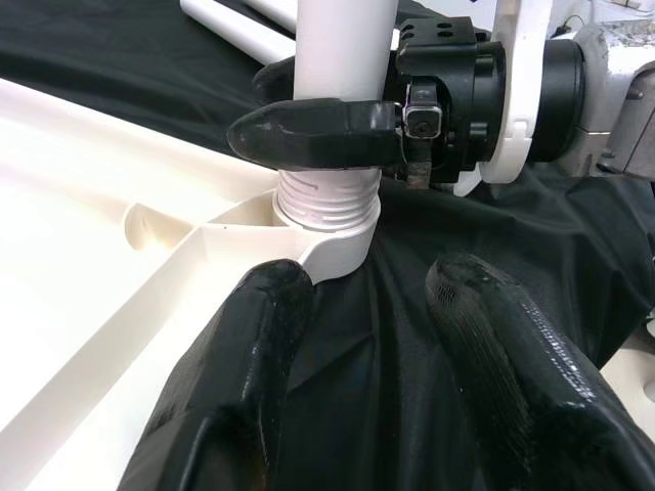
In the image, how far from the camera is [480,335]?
0.070 m

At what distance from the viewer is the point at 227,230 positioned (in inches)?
6.80

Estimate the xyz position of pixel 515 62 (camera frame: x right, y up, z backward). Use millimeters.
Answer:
(60, 60, -136)

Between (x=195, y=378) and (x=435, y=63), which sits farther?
(x=435, y=63)

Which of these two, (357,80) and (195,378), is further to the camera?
(357,80)

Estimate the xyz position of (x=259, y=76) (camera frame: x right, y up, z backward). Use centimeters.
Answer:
(-3.3, 7.9, -19.5)

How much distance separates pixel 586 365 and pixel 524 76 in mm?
108

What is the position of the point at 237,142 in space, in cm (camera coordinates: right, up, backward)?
(-3.4, 3.7, -15.2)

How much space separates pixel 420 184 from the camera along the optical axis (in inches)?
6.30

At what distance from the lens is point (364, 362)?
173 millimetres

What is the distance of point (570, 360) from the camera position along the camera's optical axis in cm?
6.0

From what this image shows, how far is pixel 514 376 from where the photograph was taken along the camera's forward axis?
0.061 metres

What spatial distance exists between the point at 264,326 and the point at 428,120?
94 millimetres

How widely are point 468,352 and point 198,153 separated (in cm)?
16.6

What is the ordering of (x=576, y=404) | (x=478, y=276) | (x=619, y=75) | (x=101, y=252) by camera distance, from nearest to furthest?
(x=576, y=404) → (x=478, y=276) → (x=619, y=75) → (x=101, y=252)

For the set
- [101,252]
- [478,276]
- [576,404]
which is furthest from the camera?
[101,252]

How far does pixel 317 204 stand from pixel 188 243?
0.176 feet

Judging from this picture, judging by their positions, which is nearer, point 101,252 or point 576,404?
point 576,404

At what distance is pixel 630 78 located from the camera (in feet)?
0.434

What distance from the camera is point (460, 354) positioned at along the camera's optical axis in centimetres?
7.7

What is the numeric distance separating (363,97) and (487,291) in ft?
0.323

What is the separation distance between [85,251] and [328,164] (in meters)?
0.117

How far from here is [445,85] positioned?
0.140m
